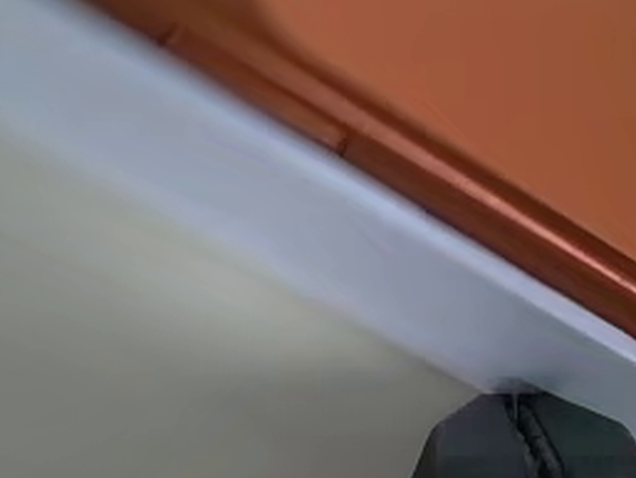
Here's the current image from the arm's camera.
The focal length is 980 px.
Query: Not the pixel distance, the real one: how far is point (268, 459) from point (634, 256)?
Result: Between point (268, 459) and point (634, 256), the distance is 0.040 m.
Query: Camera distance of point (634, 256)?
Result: Relative to the camera, point (634, 256) sits at a depth of 0.089 m.
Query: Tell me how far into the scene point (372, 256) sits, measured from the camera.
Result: Seen from the camera, point (372, 256) lies at a depth of 0.089 m.
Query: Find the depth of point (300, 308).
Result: The camera is separated from point (300, 308) by 0.098 m.
